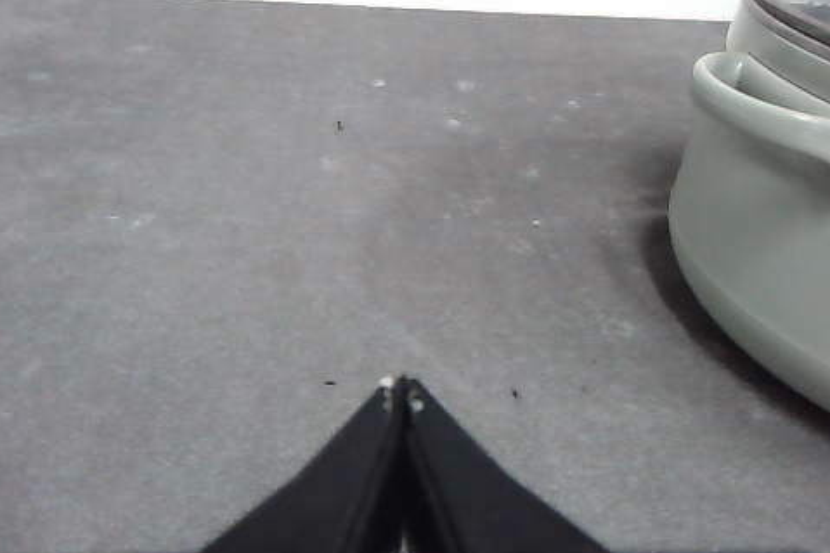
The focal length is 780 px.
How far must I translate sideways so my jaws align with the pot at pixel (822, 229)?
right by 14.6 centimeters
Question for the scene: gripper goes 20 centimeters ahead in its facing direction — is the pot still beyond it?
no
